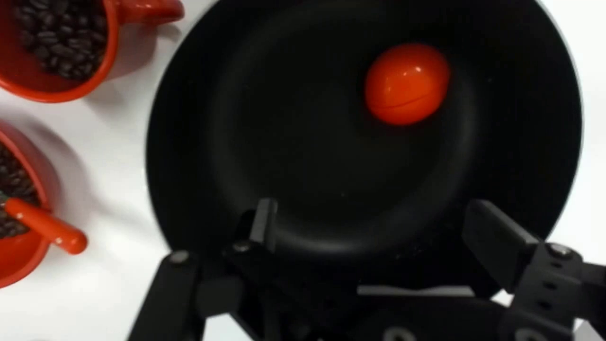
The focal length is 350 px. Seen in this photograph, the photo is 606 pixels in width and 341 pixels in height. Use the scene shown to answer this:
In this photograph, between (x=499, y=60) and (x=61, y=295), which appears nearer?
(x=499, y=60)

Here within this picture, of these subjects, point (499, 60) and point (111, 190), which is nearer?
point (499, 60)

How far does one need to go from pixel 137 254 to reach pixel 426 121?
0.971 ft

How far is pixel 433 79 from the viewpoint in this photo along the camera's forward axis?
25.4 centimetres

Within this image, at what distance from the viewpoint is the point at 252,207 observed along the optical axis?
0.315 meters

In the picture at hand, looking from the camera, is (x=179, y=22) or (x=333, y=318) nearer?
(x=333, y=318)

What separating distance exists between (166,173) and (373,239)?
0.190 meters

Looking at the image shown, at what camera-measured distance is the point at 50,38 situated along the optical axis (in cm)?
23.1

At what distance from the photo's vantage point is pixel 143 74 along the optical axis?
0.903 feet

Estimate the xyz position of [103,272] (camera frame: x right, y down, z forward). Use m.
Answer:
(-0.198, 0.100, 0.343)

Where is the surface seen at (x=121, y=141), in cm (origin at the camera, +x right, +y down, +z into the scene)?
(-15.4, -2.6, 29.5)

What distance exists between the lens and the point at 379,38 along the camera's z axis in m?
0.270

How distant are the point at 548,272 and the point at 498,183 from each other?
191mm

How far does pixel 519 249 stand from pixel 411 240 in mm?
191

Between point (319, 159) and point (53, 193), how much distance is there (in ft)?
0.700

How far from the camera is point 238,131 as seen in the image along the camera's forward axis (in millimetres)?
293

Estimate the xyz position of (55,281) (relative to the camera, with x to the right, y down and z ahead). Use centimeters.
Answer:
(-24.7, 11.0, 34.6)

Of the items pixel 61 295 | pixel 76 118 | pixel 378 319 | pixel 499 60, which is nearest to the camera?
pixel 378 319

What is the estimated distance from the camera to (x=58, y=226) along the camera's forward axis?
9.41 inches

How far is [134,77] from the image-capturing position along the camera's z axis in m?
0.276

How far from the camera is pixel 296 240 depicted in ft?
1.067

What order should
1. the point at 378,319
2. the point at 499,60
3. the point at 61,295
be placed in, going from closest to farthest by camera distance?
the point at 378,319 → the point at 499,60 → the point at 61,295

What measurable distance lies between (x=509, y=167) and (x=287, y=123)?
0.576ft
